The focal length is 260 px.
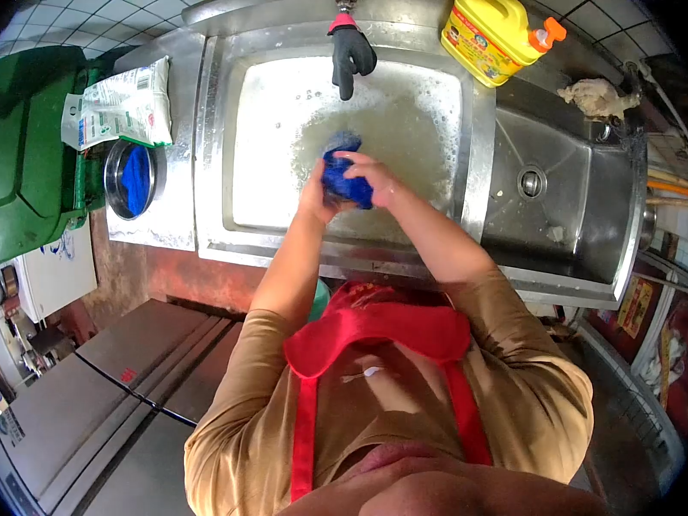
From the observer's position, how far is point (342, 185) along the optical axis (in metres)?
0.468

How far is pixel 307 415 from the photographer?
0.197 m

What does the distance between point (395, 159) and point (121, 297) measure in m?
2.072

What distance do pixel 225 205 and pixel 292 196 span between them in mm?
158

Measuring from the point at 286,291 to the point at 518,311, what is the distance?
0.994 ft

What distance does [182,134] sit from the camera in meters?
0.456

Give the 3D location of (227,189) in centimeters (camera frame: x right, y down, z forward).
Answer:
(-26.2, -15.8, 54.4)

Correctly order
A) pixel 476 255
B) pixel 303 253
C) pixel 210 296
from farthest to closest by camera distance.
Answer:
1. pixel 210 296
2. pixel 303 253
3. pixel 476 255

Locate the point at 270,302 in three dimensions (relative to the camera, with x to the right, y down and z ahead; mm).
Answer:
(-102, 62, 354)

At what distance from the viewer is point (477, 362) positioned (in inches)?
8.22

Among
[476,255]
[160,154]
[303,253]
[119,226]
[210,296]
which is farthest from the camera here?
[210,296]

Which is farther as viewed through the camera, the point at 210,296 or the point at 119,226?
the point at 210,296

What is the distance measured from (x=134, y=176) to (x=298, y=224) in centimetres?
41.6

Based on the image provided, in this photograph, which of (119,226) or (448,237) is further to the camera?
(119,226)

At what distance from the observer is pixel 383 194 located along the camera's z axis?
439mm

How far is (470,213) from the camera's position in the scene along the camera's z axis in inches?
18.17

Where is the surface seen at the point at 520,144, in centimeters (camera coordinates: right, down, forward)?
(50.6, -32.4, 57.7)

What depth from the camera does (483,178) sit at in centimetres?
43.9

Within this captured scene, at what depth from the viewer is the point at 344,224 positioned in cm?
58.5

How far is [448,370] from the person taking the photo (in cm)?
21.0

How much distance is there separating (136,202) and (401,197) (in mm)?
576

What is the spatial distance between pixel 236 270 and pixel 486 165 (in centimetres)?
126.8
